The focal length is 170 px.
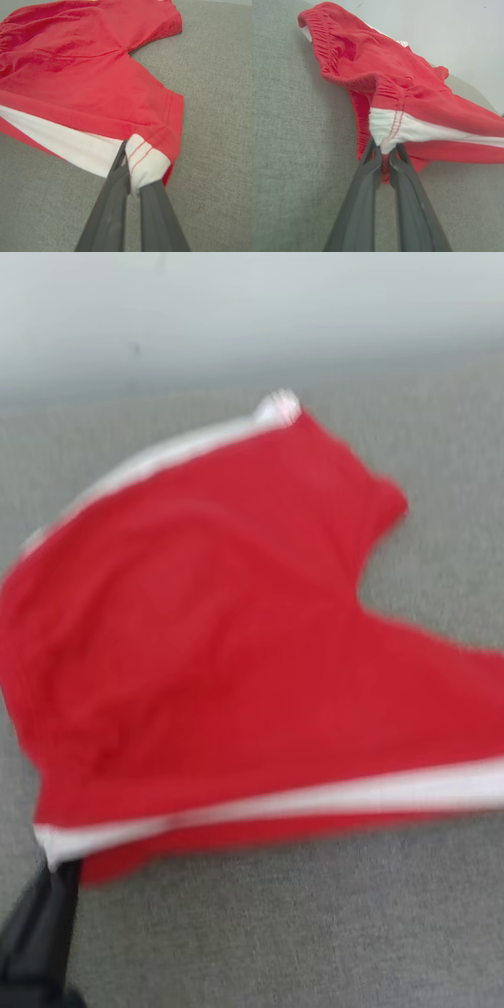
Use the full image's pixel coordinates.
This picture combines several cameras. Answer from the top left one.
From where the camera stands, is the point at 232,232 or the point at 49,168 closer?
the point at 232,232

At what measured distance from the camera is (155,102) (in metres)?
0.19

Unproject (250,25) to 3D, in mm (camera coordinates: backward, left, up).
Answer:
(-248, -187, 151)

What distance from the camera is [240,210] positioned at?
138 millimetres

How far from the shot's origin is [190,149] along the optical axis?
0.17 meters

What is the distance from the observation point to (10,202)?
20.0cm

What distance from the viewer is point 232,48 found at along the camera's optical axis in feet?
0.75

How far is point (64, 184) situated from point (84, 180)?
0.02 metres

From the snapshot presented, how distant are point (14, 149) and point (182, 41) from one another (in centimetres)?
27.6

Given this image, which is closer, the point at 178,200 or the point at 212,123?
the point at 178,200

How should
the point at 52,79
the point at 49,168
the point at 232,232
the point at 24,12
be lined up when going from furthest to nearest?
the point at 24,12
the point at 52,79
the point at 49,168
the point at 232,232

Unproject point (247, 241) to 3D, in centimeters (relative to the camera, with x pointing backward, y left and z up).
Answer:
(-12.7, -10.4, -9.9)

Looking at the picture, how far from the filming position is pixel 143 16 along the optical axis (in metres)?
0.28

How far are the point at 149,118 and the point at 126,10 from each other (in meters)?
0.23

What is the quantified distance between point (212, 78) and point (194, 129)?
7.5 centimetres

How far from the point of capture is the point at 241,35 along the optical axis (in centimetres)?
23.8

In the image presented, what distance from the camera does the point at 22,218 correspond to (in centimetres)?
18.9
